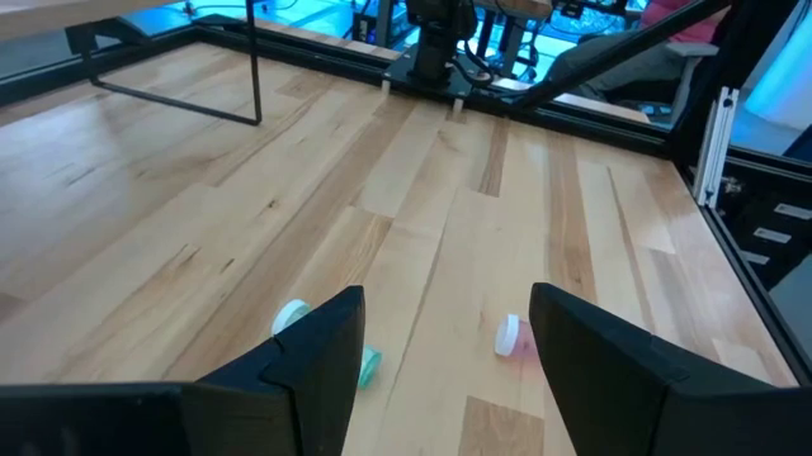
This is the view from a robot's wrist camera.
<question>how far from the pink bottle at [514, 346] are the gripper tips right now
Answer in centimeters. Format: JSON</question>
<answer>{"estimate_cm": 17}</answer>
